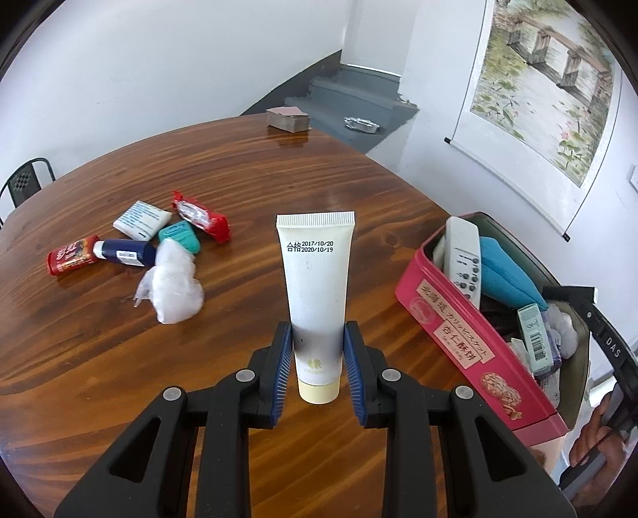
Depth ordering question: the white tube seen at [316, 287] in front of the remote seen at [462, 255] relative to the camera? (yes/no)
Yes.
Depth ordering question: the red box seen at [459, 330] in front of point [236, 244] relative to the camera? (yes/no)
Yes.
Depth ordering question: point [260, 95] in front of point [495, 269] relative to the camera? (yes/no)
No.
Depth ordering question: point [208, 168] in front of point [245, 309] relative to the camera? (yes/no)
No.
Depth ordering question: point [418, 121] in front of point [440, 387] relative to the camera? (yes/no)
No.
